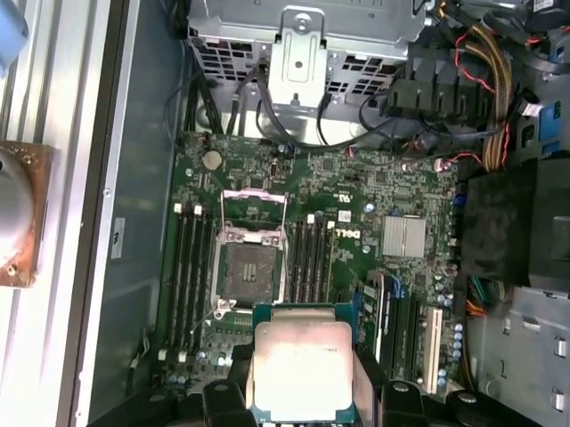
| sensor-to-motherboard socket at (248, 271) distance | 37.0 centimeters. |
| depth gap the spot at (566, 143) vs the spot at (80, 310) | 5.8 centimeters. |
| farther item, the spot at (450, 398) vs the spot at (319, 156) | The spot at (319, 156). |
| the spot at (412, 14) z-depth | 27.7 centimeters. |
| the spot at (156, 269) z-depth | 35.6 centimeters. |
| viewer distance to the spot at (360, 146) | 39.7 centimeters. |
